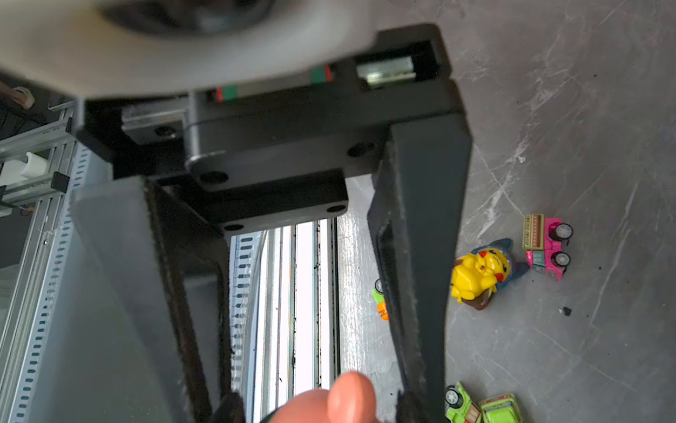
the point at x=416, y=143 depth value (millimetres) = 90
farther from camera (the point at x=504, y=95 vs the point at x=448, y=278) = point at x=504, y=95
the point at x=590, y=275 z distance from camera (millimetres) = 321
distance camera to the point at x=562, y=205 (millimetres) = 344
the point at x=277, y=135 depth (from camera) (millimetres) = 91
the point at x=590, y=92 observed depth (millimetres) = 365
